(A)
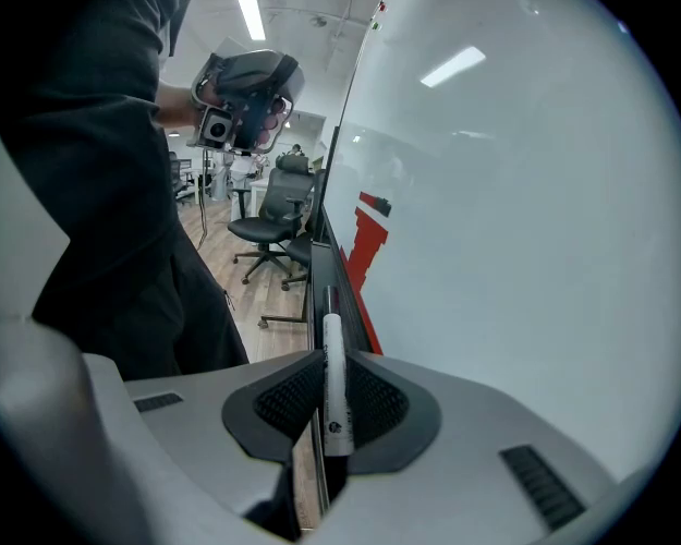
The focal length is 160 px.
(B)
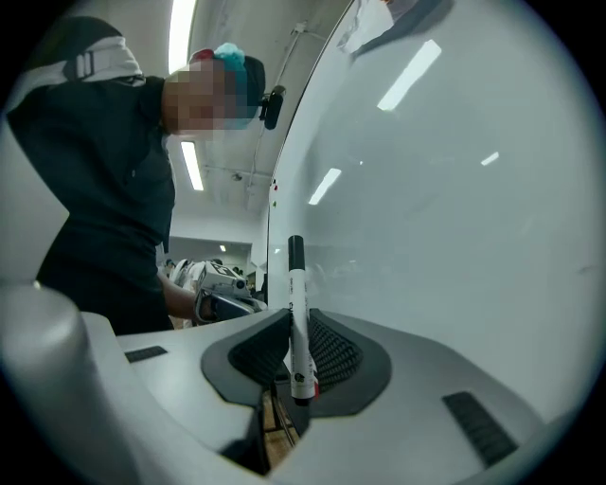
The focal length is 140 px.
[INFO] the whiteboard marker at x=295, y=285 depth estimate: 12.4 centimeters.
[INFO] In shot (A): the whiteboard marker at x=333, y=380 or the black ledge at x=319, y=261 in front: The whiteboard marker.
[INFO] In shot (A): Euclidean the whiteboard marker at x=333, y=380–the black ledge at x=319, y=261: 19.5 centimeters.
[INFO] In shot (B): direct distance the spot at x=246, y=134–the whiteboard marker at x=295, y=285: 230.7 centimeters.
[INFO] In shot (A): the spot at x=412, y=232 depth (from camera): 10.6 centimeters.
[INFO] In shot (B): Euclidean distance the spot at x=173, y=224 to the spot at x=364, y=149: 422.9 centimeters.
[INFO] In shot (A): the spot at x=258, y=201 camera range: 159.7 centimeters.
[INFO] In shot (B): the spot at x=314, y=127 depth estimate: 27.4 centimeters.
